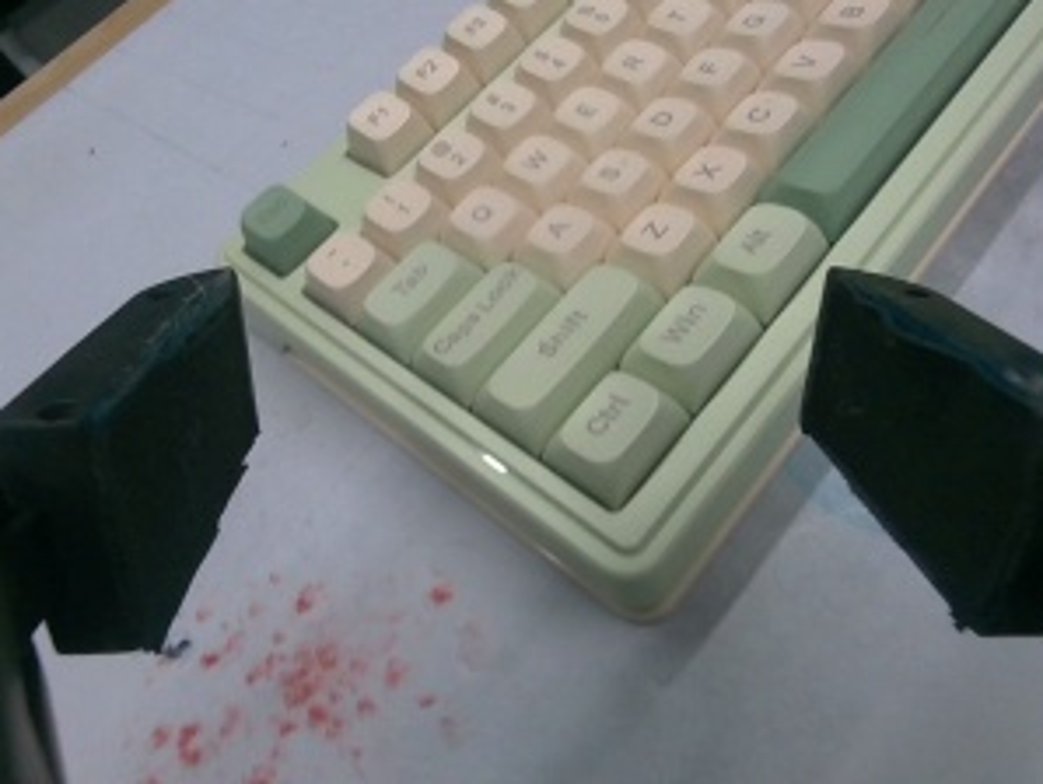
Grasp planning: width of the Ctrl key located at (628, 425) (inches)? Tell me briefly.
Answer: Just about 0.6 inches.
